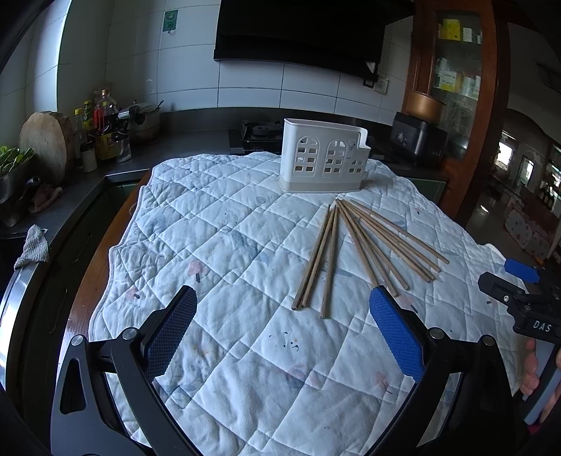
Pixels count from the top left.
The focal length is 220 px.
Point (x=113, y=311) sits 178 millimeters from the camera.
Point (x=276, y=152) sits 742 millimeters from the camera.
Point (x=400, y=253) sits 315 millimeters from the camera.
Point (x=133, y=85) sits 738 millimeters from the camera.
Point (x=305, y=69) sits 939 millimeters from the camera.
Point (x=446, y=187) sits 967 millimeters from the camera.
